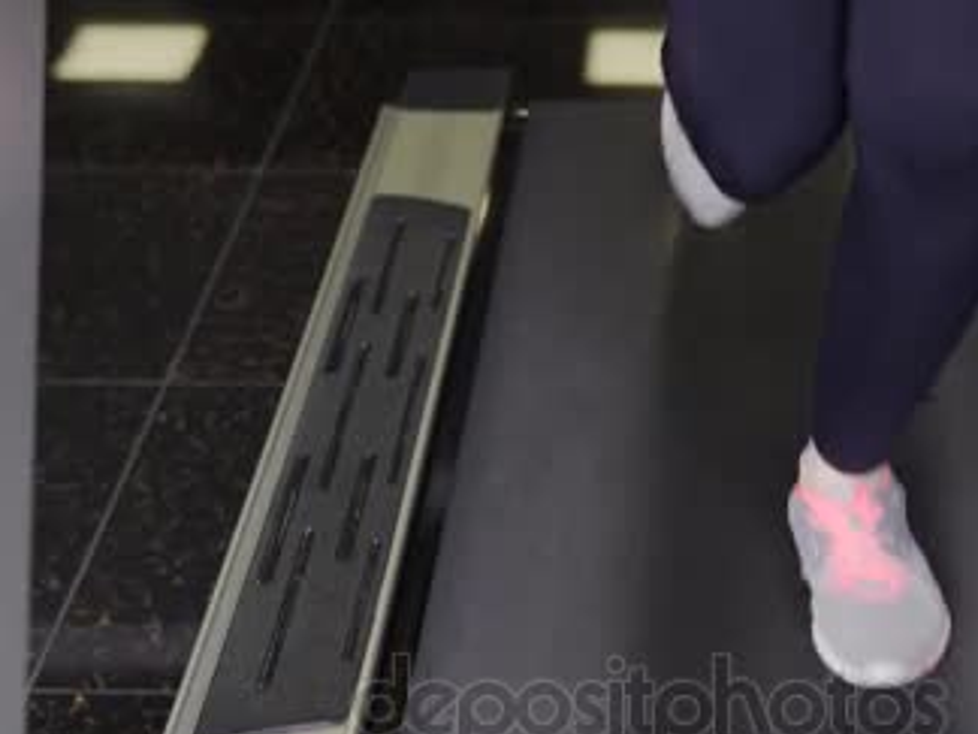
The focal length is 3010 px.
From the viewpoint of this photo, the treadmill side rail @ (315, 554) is 227 cm away.
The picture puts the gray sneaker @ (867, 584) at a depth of 213 cm.
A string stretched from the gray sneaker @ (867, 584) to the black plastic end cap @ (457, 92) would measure 97 cm.
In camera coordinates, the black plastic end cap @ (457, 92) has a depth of 292 cm.
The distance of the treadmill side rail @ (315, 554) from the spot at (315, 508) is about 6 cm.
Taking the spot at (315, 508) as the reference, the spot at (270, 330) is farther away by 39 cm.
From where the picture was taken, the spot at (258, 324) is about 272 cm away.
